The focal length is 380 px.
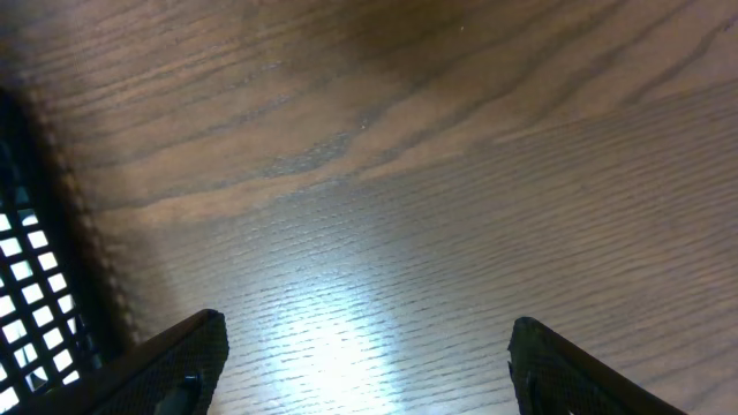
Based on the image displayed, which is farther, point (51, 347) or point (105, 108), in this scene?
point (105, 108)

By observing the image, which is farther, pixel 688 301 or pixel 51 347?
pixel 688 301

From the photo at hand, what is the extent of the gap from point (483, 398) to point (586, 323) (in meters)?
0.07

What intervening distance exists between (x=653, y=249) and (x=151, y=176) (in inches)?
10.99

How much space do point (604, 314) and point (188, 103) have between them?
258mm

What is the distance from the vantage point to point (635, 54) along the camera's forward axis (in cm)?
18.6

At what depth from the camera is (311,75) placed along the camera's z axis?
7.69 inches

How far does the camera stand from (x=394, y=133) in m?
0.20

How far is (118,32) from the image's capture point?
0.20m

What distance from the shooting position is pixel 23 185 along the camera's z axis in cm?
19.3

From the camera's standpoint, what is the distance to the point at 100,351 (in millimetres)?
209

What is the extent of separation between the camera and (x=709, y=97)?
18.7 cm

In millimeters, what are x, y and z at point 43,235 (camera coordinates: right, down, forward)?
(-170, 16, 196)

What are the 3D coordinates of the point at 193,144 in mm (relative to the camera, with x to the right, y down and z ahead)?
(-95, -34, 204)

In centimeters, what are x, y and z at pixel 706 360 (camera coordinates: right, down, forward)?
(19.2, 8.7, 21.0)

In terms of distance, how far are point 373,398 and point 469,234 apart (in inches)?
4.52

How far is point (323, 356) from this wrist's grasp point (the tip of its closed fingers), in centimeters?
14.0

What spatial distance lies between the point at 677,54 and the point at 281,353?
265 millimetres

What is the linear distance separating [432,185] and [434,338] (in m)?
0.09

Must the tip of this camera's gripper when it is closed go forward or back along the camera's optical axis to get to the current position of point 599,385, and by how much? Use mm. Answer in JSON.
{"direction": "back", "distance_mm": 33}

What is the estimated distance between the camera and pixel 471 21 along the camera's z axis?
7.37 inches

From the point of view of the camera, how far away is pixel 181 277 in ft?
0.71

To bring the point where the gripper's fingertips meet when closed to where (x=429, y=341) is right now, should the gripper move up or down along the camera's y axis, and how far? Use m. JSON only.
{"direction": "down", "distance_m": 0.044}

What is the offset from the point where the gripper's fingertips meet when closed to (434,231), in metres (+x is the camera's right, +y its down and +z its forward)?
(0.038, -0.021, 0.111)
